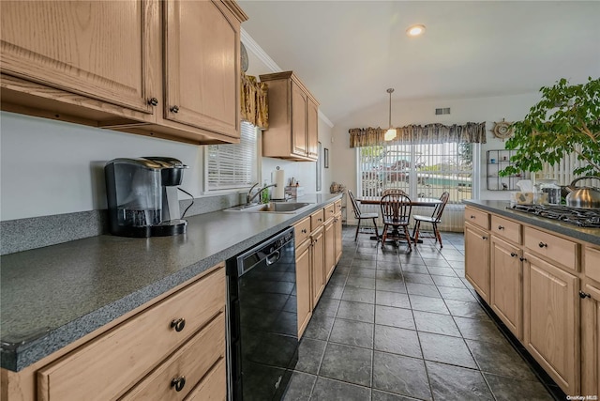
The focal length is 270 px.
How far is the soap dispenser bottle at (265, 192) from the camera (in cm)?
266.0
